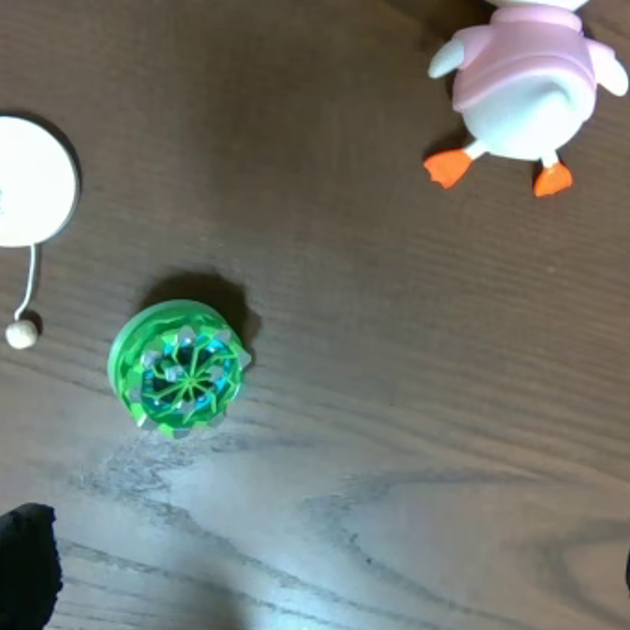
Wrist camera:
Depth aside, aligning with the pink-and-white toy located at x=534, y=69 needs a move of 7.2 centimetres to the right and 6.1 centimetres up.
In the left-right direction, the green toy located at x=180, y=359 is displaced from the claw by 5.9 centimetres to the left.
Measured along the approach axis, the fingertips are short of the green toy located at x=180, y=359 by 12.9 centimetres.
The photo places the pink-and-white toy located at x=534, y=69 at a depth of 21.5 centimetres.
